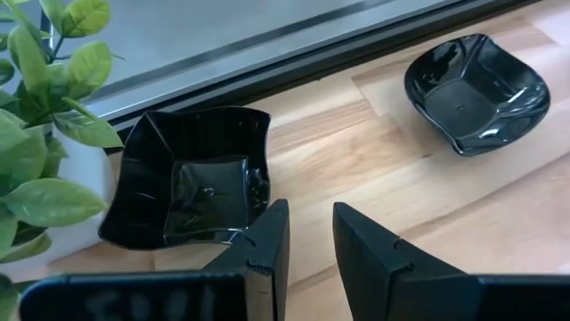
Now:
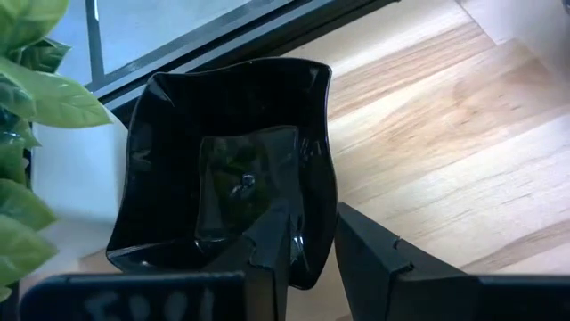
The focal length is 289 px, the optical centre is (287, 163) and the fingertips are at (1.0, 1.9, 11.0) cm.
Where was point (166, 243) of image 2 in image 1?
[142, 237]
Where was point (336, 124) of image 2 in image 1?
[271, 161]
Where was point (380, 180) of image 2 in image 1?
[300, 201]
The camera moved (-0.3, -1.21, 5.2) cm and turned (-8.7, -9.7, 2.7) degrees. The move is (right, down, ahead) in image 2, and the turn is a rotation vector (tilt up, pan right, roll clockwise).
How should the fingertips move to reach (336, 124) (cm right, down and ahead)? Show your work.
Match in image 1: (271, 161)
Lens distortion: small
Without the rotation = (271, 161) rotated by (8.7, 9.7, -2.7) degrees = (319, 116)
Shift in x = 319 - 336 = -17 px
Pixels from centre = 319 - 287 = 32 px
Depth = (focal length * move right - pixels from centre * move ahead) / shift = (289 * (-0.3) - 32 * 5.2) / (-17) = (-86.7 - 166.4) / (-17) = -253.1 / (-17) = 14.9 cm
Right of the camera = (x - centre x) * depth / focal length = (336 - 287) * 14.9 / 289 = 2.5 cm
Down from the camera = (y - centre y) * depth / focal length = (124 - 163) * 14.9 / 289 = -2.0 cm
From the fingertips = (right, down, depth) - fingertips = (2.5, -2.0, 14.9) - (1.0, 1.9, 11.0) = (1.5, -3.9, 3.9) cm
If I closed now, would that point be between the fingertips? no
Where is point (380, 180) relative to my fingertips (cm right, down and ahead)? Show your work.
Match in image 1: (300, 201)
Lens distortion: small
Without the rotation = (300, 201) rotated by (8.7, 9.7, -2.7) degrees = (350, 155)
Shift in x = 350 - 380 = -30 px
Pixels from centre = 350 - 287 = 63 px
Depth = (focal length * move right - pixels from centre * move ahead) / shift = (289 * (-0.3) - 63 * 5.2) / (-30) = (-86.7 - 327.6) / (-30) = -414.3 / (-30) = 13.8 cm
Right of the camera = (x - centre x) * depth / focal length = (380 - 287) * 13.8 / 289 = 4.4 cm
Down from the camera = (y - centre y) * depth / focal length = (180 - 163) * 13.8 / 289 = 0.8 cm
From the fingertips = (right, down, depth) - fingertips = (4.4, 0.8, 13.8) - (1.0, 1.9, 11.0) = (3.4, -1.1, 2.8) cm
If I closed now, would that point be between the fingertips? no
